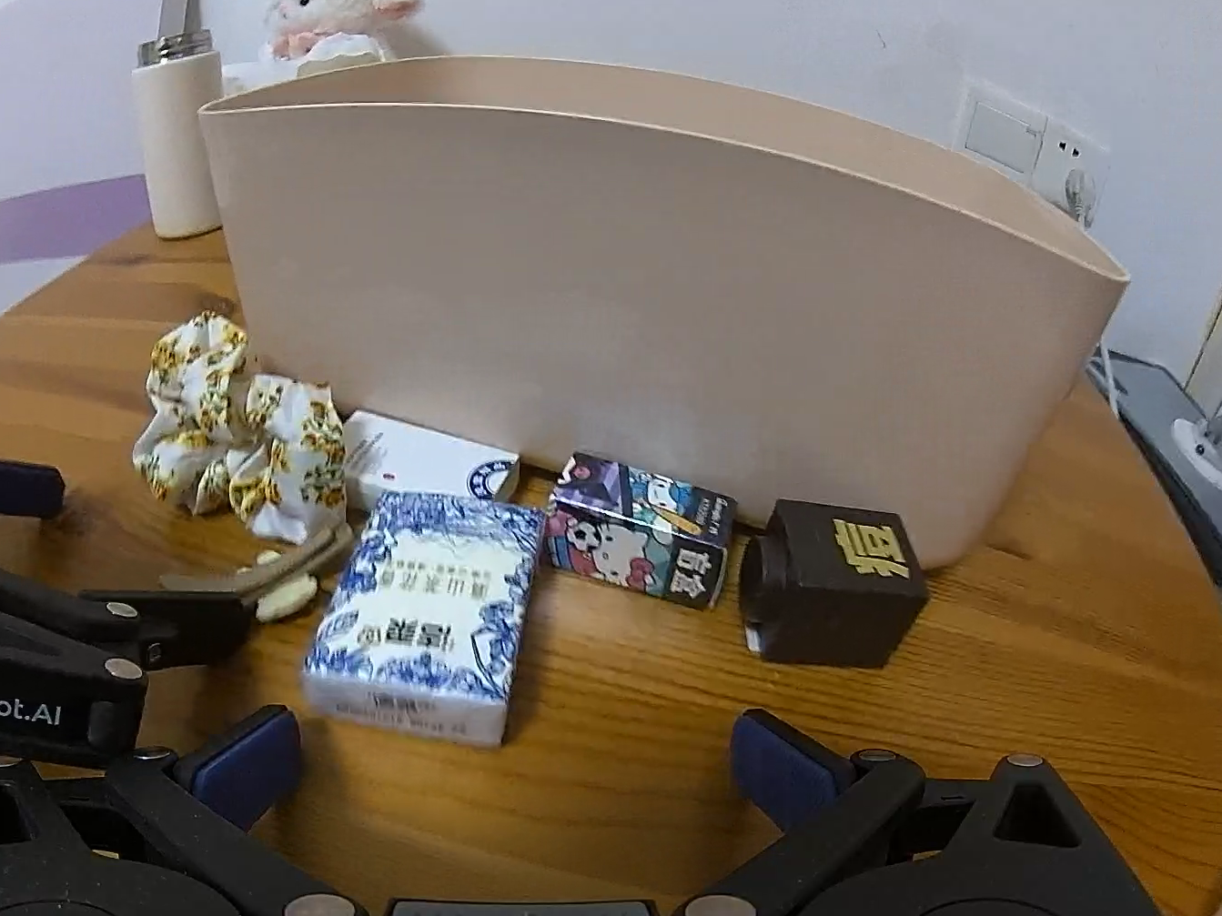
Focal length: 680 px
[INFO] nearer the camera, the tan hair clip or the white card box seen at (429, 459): tan hair clip
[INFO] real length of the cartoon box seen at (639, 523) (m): 0.049
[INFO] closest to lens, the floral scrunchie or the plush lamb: floral scrunchie
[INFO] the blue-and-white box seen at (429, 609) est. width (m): 0.047
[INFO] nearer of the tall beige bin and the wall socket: tall beige bin
